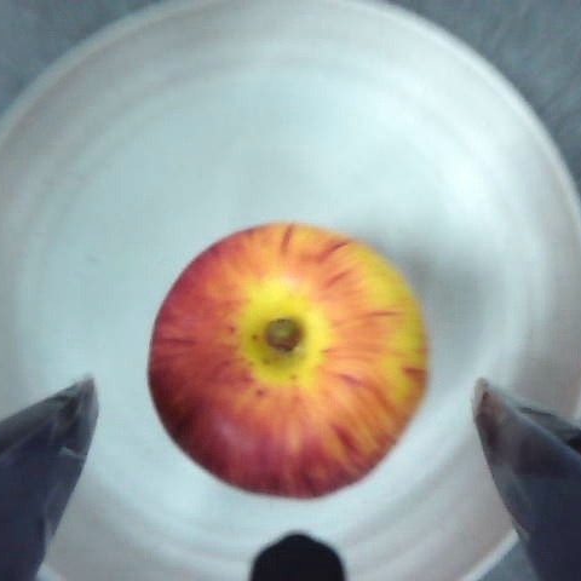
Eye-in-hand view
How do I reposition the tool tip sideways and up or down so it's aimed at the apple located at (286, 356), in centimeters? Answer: 0.1 to the left, then 1.5 up
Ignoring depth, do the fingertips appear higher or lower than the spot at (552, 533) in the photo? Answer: higher
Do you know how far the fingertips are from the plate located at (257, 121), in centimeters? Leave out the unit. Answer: 11.3
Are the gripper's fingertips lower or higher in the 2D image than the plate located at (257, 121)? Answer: lower
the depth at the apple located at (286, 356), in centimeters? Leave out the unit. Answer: 12.0
